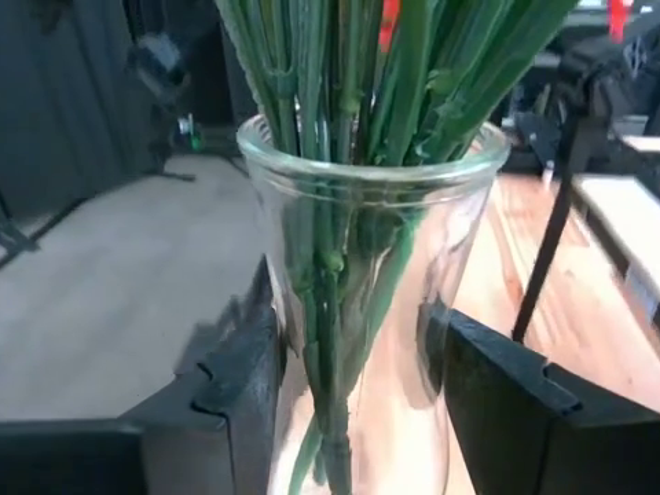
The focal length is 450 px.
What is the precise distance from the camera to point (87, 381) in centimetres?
127.0

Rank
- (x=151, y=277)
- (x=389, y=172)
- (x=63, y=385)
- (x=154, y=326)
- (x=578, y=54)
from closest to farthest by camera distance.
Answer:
1. (x=389, y=172)
2. (x=578, y=54)
3. (x=63, y=385)
4. (x=154, y=326)
5. (x=151, y=277)

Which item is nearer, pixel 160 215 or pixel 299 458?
pixel 299 458

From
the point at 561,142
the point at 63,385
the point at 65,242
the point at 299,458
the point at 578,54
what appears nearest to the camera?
the point at 299,458

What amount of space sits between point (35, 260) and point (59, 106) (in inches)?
28.47

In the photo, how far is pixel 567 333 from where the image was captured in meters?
0.37

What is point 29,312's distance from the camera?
4.941ft

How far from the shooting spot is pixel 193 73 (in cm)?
63.7

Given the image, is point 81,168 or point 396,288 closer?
point 396,288

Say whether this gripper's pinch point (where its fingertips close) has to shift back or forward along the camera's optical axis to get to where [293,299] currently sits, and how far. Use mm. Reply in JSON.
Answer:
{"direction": "back", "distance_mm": 25}

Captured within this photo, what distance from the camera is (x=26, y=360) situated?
132.8 centimetres

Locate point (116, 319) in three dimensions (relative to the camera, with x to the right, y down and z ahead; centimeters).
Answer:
(-72.5, 24.5, 148.6)

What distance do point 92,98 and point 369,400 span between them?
242.4 centimetres

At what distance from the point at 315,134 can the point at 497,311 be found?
0.35 m

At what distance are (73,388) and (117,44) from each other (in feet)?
5.53

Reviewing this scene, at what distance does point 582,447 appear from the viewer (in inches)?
2.10

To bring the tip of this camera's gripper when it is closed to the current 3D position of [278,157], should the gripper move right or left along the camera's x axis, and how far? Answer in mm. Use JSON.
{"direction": "left", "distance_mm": 18}

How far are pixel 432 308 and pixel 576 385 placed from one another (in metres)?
0.03

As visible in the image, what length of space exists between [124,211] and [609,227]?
2197 millimetres

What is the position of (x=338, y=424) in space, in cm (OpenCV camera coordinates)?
(0.2, 3.8, 9.4)

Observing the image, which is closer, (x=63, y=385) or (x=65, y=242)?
(x=63, y=385)

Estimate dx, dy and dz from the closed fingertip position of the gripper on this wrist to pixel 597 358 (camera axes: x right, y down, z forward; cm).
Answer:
(19.8, 6.8, 23.4)

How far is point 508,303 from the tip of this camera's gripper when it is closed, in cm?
32.7

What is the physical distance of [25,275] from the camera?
1.68 meters

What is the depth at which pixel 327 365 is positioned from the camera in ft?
0.29

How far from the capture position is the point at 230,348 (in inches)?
3.17

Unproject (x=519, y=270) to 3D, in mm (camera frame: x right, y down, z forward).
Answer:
(187, 22, 440)
